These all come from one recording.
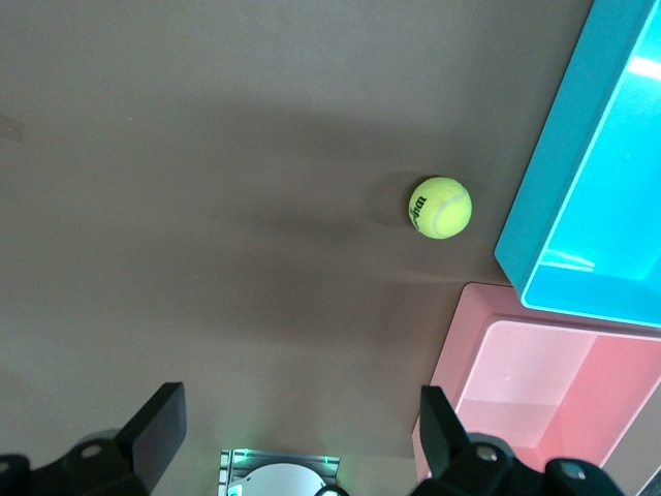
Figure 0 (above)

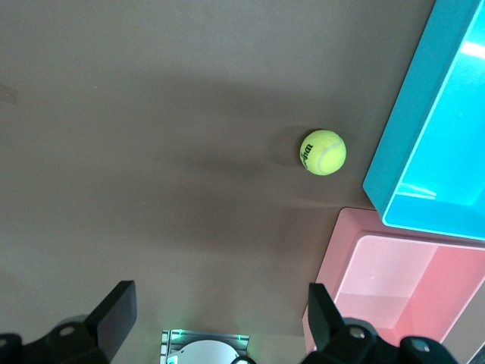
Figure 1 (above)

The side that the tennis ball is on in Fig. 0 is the right.
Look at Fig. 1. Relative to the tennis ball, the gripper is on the left.
